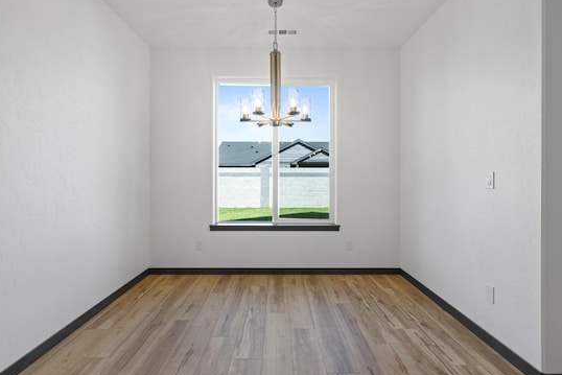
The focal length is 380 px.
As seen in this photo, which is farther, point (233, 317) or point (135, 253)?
point (135, 253)

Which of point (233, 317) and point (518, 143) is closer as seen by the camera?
point (518, 143)

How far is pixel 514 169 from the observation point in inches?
91.5

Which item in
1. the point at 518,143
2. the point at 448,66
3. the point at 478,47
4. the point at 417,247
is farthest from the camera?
the point at 417,247

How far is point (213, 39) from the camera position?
4143mm

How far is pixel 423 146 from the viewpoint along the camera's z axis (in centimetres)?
380

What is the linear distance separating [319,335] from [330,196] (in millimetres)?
2181

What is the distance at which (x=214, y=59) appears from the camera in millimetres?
4440

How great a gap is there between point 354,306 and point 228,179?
86.5 inches

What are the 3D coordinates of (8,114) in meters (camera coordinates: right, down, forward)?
(-1.54, -0.41, 2.12)

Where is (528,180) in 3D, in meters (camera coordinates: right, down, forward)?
(1.42, -0.04, 2.19)

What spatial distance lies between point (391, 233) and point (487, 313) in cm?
191

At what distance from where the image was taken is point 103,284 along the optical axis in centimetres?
330

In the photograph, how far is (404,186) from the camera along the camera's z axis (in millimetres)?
4360

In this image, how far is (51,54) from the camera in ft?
8.27

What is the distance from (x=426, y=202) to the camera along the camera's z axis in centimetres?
373

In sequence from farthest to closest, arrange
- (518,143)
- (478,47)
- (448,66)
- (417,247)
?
1. (417,247)
2. (448,66)
3. (478,47)
4. (518,143)

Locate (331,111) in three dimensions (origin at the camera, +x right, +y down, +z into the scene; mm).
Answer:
(618, -933, 4636)

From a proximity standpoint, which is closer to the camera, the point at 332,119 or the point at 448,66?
the point at 448,66

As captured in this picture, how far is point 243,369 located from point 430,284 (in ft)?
7.04

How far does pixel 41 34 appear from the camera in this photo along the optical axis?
2408mm

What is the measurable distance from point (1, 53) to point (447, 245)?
3.44 metres

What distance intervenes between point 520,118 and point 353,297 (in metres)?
2.13
